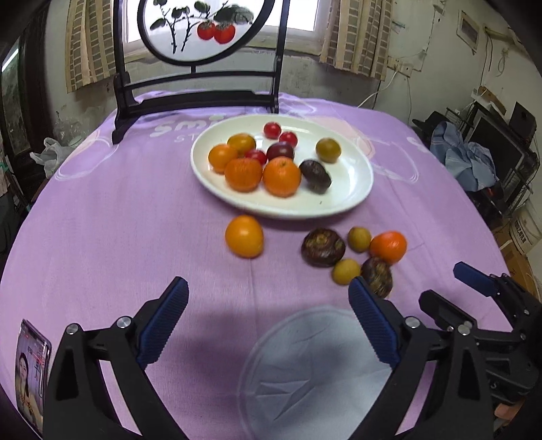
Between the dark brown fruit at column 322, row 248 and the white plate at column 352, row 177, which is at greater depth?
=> Depth comparison of the dark brown fruit at column 322, row 248 and the white plate at column 352, row 177: the farther is the white plate.
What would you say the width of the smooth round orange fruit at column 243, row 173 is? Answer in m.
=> The physical width of the smooth round orange fruit at column 243, row 173 comes out to 0.04 meters.
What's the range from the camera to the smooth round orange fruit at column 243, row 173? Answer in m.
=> The z-distance from the camera to the smooth round orange fruit at column 243, row 173 is 0.22 meters.
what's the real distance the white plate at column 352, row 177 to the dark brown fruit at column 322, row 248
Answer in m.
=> The direct distance between the white plate at column 352, row 177 and the dark brown fruit at column 322, row 248 works out to 0.15 meters.
